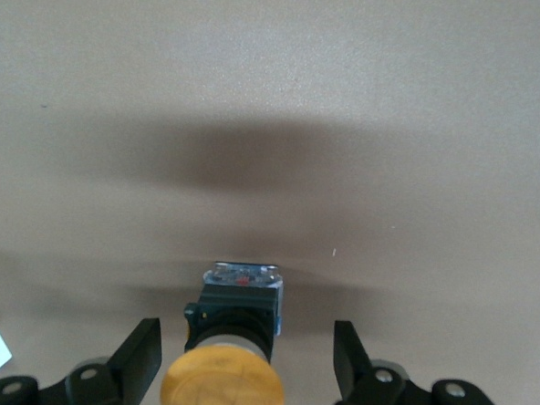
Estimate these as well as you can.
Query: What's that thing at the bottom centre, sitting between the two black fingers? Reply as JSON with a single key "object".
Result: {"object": "push button switch"}
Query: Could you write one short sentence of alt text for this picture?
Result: A yellow push button switch sits between two black gripper fingers above a plain greyish surface.
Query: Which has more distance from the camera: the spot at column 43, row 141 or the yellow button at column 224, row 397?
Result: spot at column 43, row 141
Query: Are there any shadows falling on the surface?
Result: Yes, soft dark ones.
